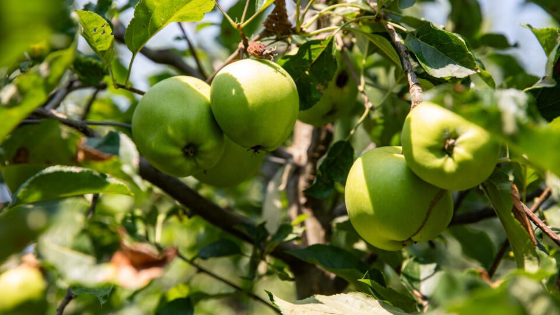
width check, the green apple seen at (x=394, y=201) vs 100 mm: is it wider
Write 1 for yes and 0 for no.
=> 0
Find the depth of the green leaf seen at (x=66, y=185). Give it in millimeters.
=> 455 mm
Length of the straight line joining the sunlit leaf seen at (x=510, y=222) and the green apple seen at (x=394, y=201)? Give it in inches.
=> 3.0 in
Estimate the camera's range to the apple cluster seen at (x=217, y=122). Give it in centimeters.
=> 53.0 cm
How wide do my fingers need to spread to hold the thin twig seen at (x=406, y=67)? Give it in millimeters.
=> 7 mm
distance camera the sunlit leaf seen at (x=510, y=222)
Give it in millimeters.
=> 475 mm
